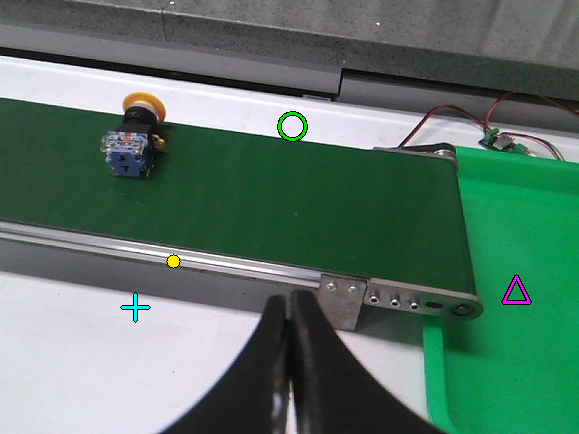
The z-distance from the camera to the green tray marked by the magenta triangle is 39 centimeters.
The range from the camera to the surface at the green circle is 53 centimeters.
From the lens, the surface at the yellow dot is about 33 centimeters away.
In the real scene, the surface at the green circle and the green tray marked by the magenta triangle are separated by 29 centimeters, point to point.
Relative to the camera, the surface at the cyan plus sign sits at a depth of 37 centimeters.
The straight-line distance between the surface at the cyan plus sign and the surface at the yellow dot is 7 centimeters.
